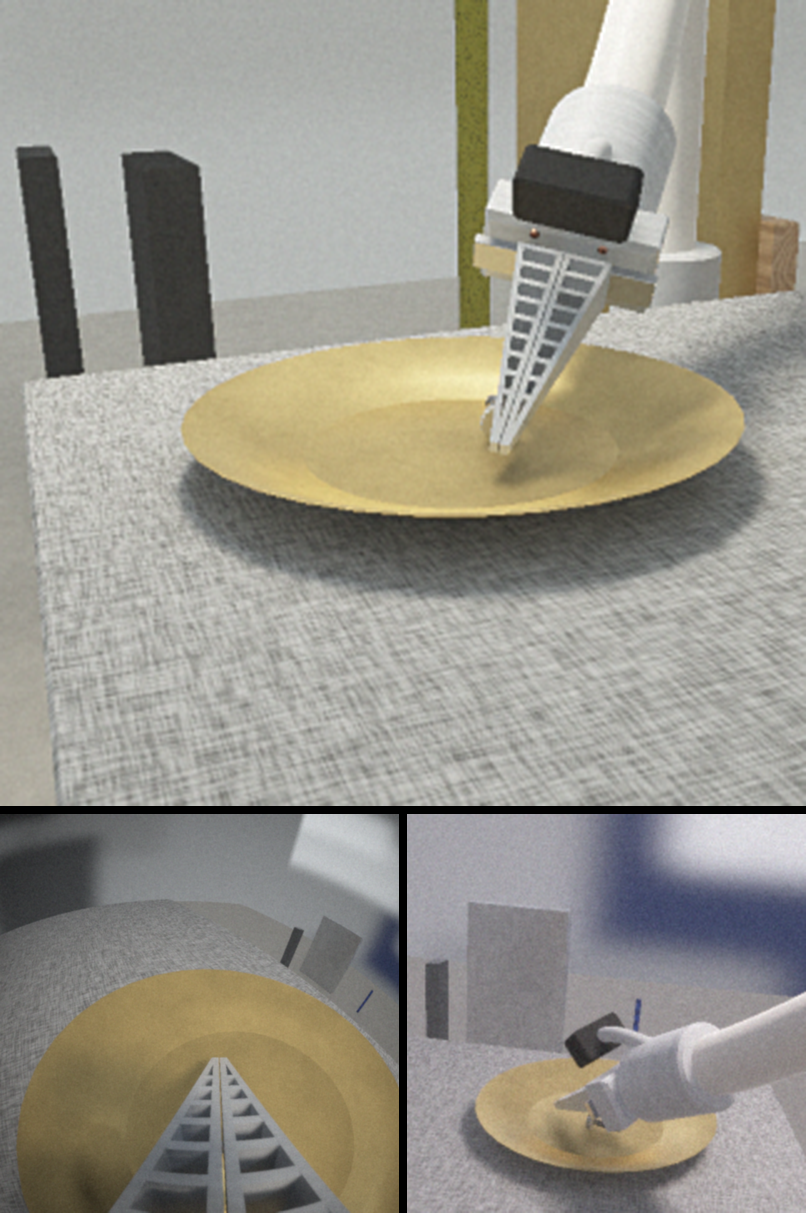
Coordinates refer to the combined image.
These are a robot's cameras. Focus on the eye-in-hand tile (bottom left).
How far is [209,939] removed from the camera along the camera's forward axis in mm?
278

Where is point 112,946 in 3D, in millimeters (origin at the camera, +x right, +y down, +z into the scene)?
(-117, -88, 228)

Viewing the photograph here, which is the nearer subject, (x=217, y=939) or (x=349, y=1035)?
(x=349, y=1035)

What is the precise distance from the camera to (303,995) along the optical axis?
0.16 metres

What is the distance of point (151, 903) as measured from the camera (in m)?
0.42

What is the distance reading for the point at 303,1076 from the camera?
0.392ft

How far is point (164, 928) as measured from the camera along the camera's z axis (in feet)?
0.96

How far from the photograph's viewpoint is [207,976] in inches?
6.33

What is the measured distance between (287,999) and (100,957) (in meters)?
0.21

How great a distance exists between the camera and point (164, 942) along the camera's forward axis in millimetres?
251

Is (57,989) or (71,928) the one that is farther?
(71,928)

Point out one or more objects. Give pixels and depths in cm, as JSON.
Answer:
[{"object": "plate", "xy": [160, 1058], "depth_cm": 11.9}]

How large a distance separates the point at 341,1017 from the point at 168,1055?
0.508 feet

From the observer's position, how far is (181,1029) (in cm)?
13.5

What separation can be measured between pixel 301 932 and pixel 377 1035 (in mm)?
1587

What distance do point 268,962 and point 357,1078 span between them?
191mm

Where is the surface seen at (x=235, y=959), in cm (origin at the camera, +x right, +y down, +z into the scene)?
(4.6, -7.0, 24.1)

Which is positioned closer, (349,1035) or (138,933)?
(349,1035)
